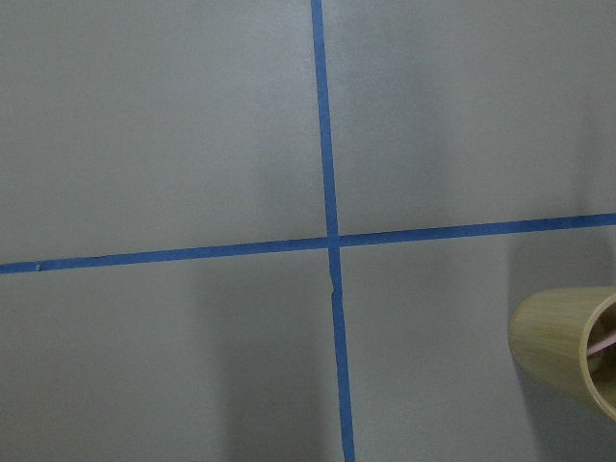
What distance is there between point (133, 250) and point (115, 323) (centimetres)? 7.0
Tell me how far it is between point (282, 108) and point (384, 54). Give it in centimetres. 10.9
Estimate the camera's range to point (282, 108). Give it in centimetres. 42.6
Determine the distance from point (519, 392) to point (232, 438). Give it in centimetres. 25.0
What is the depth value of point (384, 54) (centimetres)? 42.1
